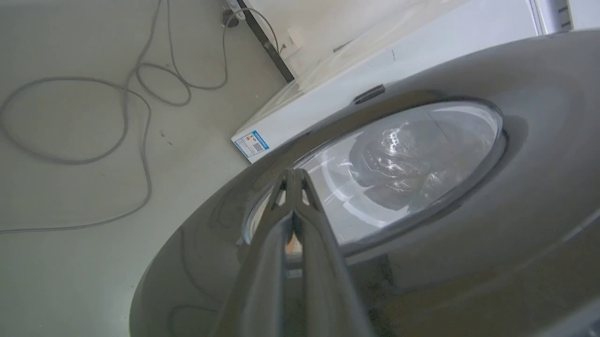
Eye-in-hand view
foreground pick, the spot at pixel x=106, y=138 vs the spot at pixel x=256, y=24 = The spot at pixel x=106, y=138.
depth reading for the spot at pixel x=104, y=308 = 43.0cm.
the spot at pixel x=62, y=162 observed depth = 44.7cm.
